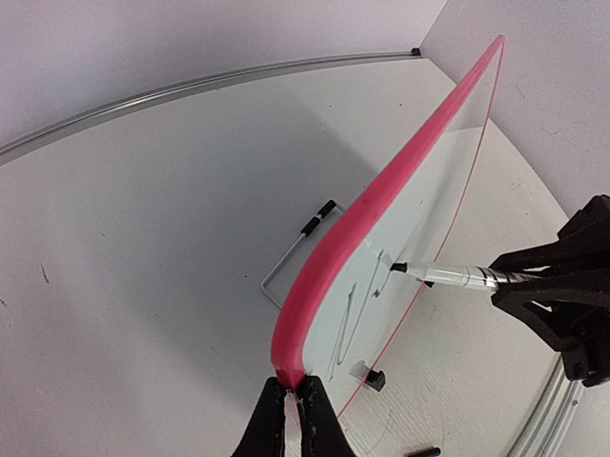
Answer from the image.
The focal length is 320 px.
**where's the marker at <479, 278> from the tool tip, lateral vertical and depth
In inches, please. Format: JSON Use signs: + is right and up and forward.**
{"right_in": 3, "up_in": 0, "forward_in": 2}

